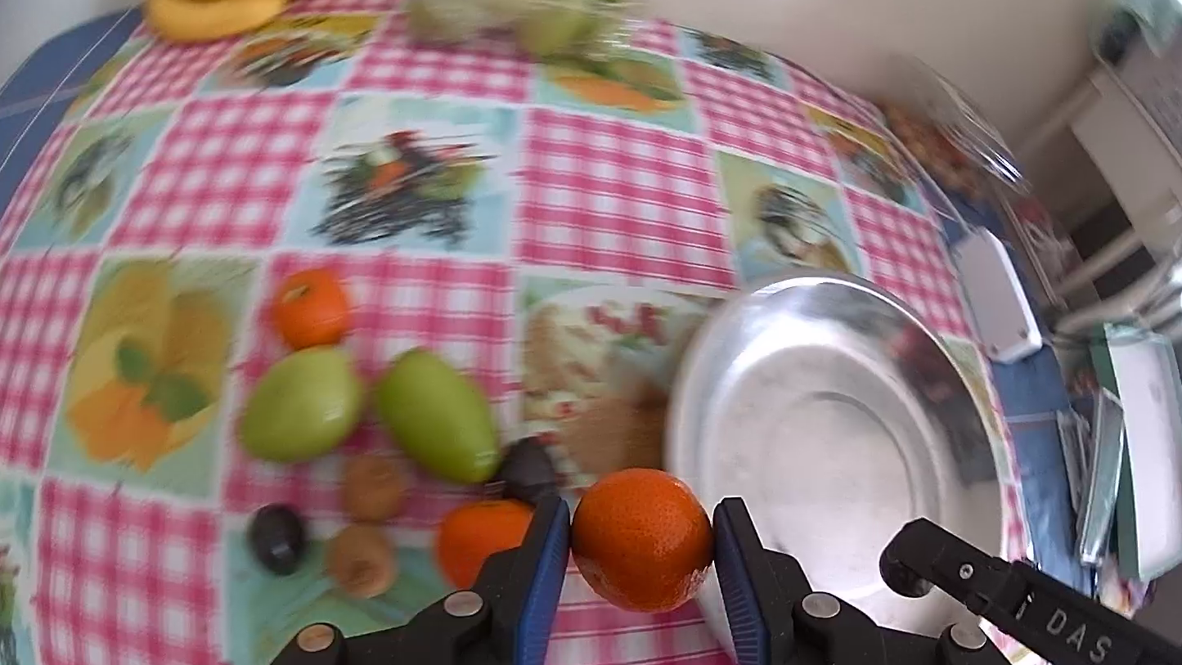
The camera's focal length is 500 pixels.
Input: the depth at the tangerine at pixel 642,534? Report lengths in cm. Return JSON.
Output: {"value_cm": 10.4}
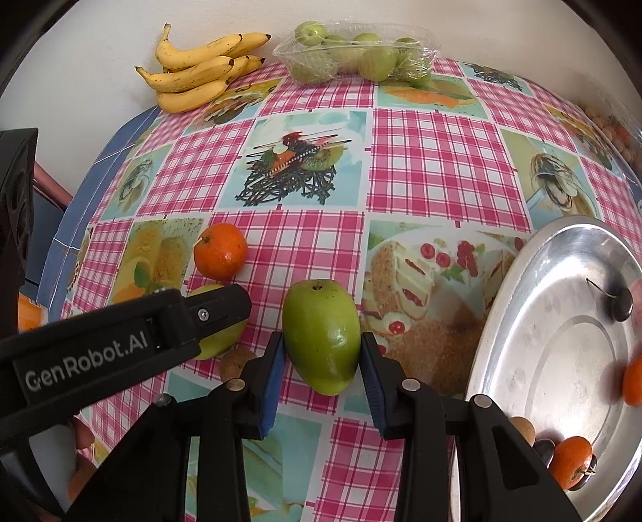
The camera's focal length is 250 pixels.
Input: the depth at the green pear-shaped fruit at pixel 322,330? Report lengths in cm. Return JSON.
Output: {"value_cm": 10.2}
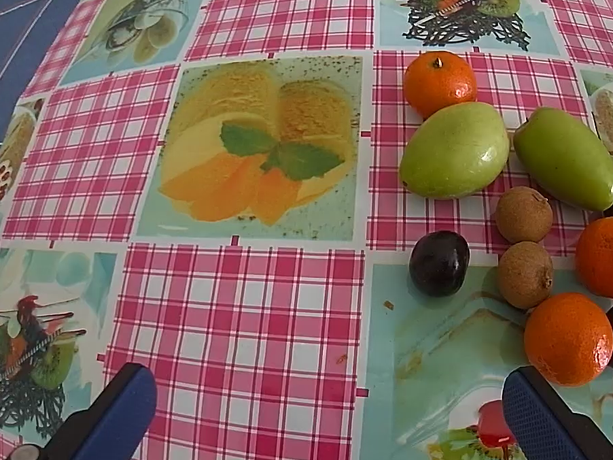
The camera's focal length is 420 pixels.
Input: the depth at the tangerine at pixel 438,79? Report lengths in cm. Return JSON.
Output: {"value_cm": 18.0}
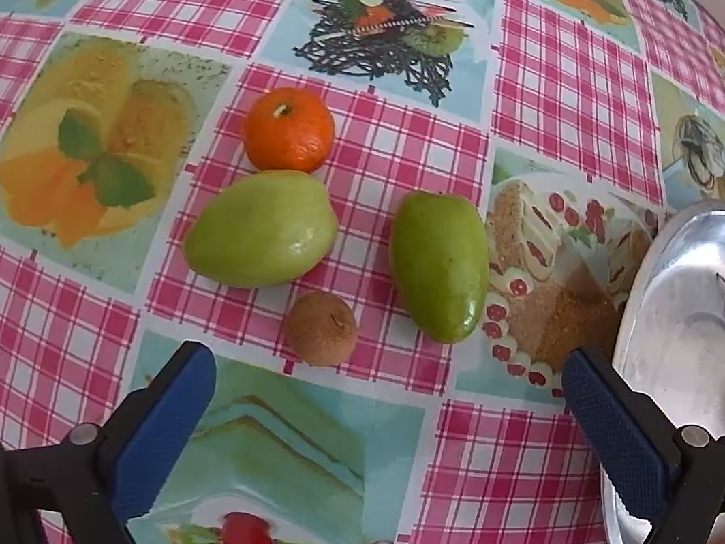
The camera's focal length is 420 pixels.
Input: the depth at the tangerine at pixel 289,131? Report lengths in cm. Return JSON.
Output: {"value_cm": 14.7}
